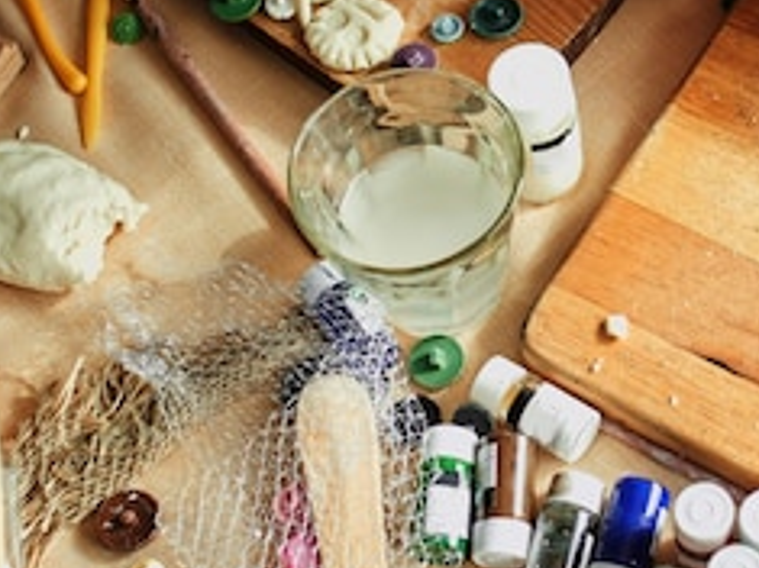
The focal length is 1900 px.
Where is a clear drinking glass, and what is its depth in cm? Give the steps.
Position in the image: (411, 192)
Opposite edges: (373, 75), (457, 330)
Size in the image = sqrt((457 - 373)^2 + (330 - 75)^2) = 268 px
Actual size: about 10.0 cm
Distance from the camera = focal length * actual size / size in the image = 1900 * 10.0 / 268 = 70.9 cm
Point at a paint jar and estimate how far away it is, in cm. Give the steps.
Position in the image: (540, 117)
Opposite edges: (524, 43), (560, 195)
Size in the image = sqrt((560 - 524)^2 + (195 - 43)^2) = 156 px
Actual size: about 5.8 cm
Distance from the camera = focal length * actual size / size in the image = 1900 * 5.8 / 156 = 70.6 cm
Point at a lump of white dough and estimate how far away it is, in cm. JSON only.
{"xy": [27, 214], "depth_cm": 71.5}
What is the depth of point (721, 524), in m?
0.655
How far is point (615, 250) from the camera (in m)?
0.718
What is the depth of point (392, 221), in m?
0.709
